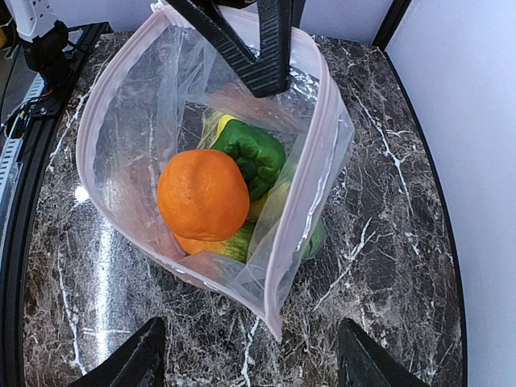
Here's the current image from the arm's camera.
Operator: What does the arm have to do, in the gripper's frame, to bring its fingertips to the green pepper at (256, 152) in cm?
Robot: Roughly 0.5 cm to the right, 1.6 cm up and 17.3 cm forward.
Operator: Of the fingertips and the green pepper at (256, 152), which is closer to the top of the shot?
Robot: The green pepper at (256, 152) is nearer the top of the shot than the fingertips.
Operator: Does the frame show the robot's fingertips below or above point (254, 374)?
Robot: In the frame, the robot's fingertips are above point (254, 374).
